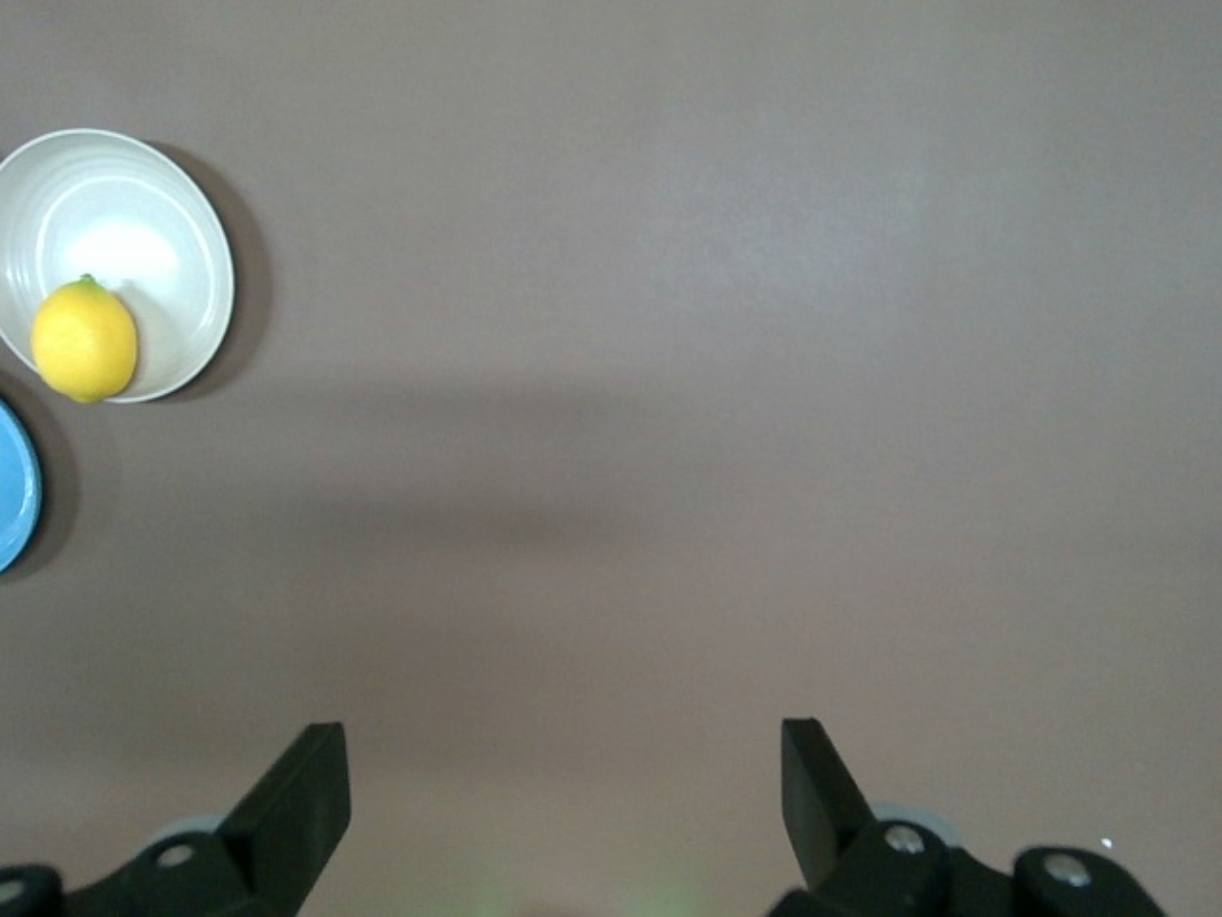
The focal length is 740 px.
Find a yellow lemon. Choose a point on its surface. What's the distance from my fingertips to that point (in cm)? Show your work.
Where the fingertips would meet: pixel (567, 730), depth ≈ 16.4 cm
Yellow lemon: pixel (86, 337), depth ≈ 53.1 cm
Ahead = object depth - fingertip depth = 53.1 - 16.4 = 36.7 cm
Right of the fingertips ≈ -37.3 cm
Down from the fingertips ≈ -15.0 cm
Straight-line distance = sqrt(ahead^2 + right^2 + down^2) = sqrt(36.7^2 + (-37.3)^2 + (-15.0)^2) = 54.4 cm
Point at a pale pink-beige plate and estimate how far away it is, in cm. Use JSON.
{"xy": [170, 211], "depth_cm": 55.3}
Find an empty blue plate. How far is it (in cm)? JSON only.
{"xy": [10, 488], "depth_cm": 60.2}
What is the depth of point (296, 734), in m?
0.65
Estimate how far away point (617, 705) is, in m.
0.62
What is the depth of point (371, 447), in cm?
59.0
